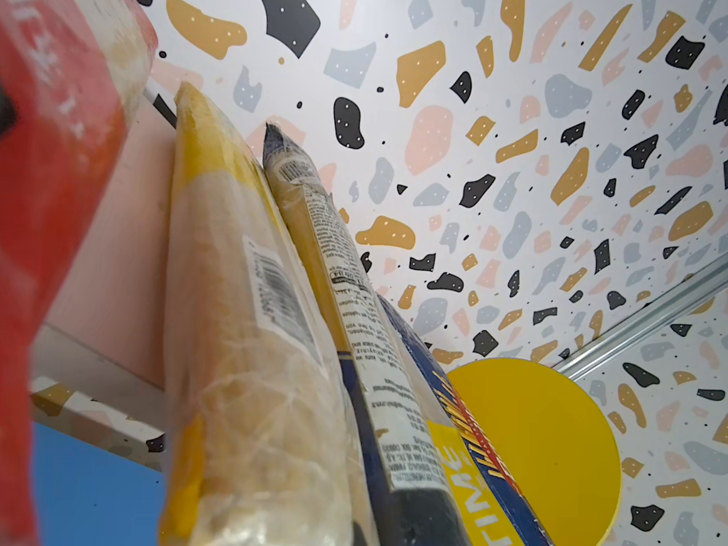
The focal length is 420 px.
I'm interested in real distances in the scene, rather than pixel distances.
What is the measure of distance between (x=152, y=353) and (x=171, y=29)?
29.1 cm

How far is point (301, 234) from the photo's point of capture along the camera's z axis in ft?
0.705

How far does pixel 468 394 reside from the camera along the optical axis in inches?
18.23

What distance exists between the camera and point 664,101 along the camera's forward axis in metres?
0.537

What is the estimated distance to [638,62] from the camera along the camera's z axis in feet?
1.624

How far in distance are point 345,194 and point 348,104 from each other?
0.270 feet

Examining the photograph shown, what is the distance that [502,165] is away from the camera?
0.499m

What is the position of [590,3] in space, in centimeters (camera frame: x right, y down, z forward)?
(20.1, -22.6, 43.8)

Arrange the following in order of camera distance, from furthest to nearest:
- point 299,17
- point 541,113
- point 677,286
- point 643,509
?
point 677,286
point 643,509
point 541,113
point 299,17

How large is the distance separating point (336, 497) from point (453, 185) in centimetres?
44.2

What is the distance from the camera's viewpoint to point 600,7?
1.456ft

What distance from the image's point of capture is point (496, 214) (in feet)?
1.753

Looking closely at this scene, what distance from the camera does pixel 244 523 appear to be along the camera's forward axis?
0.203 feet

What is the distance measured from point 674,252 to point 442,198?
0.427 meters

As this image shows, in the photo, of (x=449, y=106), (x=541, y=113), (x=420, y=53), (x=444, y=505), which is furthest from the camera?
(x=541, y=113)

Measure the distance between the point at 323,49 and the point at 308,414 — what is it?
1.113 feet

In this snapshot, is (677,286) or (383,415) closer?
(383,415)

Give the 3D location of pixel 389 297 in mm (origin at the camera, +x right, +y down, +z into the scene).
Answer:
(29, 32, 543)

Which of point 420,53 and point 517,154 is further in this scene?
point 517,154

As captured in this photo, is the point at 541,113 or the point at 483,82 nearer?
the point at 483,82

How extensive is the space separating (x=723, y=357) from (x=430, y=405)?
66.7cm

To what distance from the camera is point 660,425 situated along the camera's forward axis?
683 mm

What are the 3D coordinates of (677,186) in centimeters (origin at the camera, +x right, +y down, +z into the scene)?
(40.0, -10.1, 62.3)
